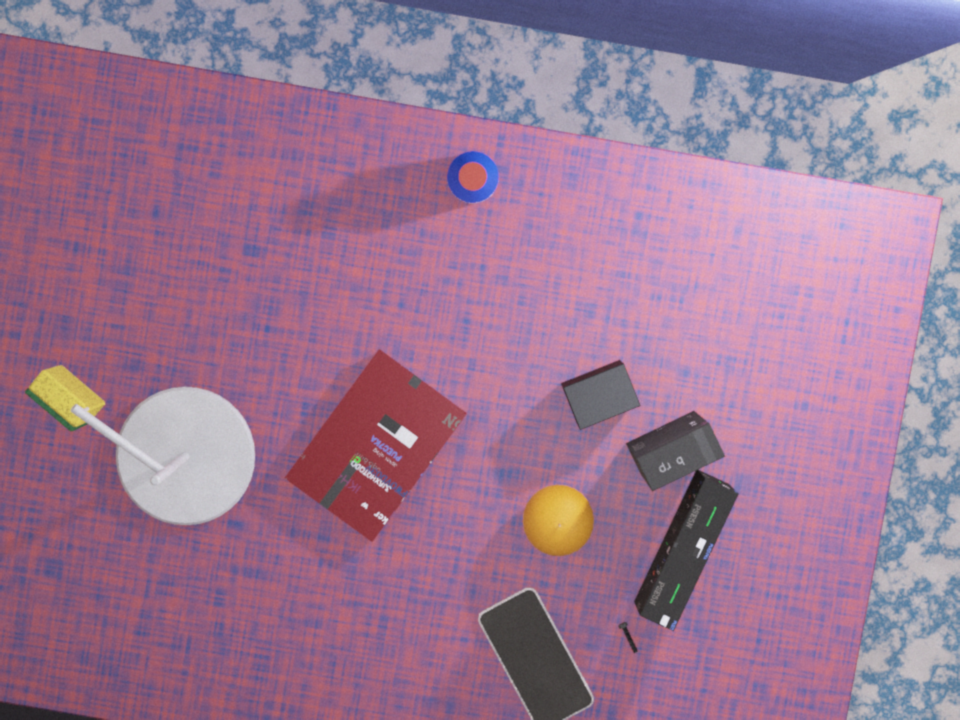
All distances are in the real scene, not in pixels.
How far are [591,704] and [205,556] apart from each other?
0.465m

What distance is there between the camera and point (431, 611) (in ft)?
8.549

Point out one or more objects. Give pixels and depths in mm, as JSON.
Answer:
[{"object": "box", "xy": [675, 450], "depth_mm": 2421}]

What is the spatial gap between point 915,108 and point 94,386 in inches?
57.92

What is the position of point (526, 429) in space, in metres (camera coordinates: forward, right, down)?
(2.594, 0.052, 0.078)

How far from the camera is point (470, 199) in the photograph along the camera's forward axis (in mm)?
2494

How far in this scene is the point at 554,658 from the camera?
2.601 metres

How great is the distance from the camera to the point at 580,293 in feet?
8.483

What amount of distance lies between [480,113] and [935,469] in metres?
0.878

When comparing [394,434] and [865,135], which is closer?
[394,434]

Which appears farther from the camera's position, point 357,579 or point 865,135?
point 865,135

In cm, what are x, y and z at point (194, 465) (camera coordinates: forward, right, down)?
(258.1, -31.8, 11.8)

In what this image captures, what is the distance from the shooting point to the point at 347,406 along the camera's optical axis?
8.415 ft

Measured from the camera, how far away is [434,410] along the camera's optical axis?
256.6 cm

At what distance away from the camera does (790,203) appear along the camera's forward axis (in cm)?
258.0

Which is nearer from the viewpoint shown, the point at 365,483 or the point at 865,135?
the point at 365,483

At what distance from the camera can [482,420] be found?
8.509 feet

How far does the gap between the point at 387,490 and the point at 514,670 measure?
25.0 cm
